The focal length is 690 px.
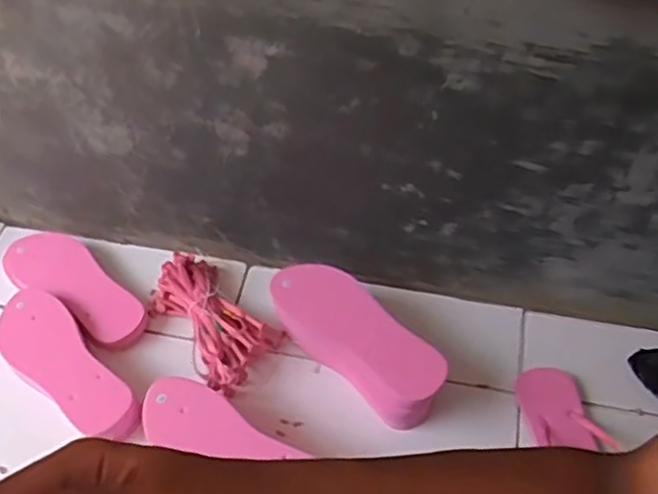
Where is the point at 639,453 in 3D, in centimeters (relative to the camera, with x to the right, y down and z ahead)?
(17.7, 11.8, 39.3)

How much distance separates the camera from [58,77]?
31.50 inches

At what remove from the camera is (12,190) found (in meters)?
1.002

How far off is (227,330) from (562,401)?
1.373ft

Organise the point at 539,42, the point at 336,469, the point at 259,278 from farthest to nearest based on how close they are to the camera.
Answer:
the point at 259,278
the point at 539,42
the point at 336,469

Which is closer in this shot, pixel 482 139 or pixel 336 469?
pixel 336 469

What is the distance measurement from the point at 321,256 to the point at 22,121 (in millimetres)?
420

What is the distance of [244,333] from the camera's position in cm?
86.8

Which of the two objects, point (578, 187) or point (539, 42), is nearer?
point (539, 42)

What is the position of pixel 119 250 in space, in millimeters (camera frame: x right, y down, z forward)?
(-310, 6, 1016)

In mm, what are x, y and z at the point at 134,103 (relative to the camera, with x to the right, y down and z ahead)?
(-229, -169, 806)

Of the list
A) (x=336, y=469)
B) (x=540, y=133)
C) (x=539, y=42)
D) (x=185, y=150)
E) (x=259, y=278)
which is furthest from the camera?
(x=259, y=278)

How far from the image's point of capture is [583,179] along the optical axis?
0.737 metres

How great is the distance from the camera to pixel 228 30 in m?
0.699

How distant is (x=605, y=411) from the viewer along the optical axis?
0.830 meters

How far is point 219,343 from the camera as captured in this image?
2.816ft

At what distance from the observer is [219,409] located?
783 millimetres

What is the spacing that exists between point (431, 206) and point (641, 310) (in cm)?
30.3

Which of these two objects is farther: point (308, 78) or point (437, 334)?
point (437, 334)

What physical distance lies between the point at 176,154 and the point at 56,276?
248 mm

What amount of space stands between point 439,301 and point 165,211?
398 millimetres

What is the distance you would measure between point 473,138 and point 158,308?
0.479 m

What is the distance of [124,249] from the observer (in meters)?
1.016
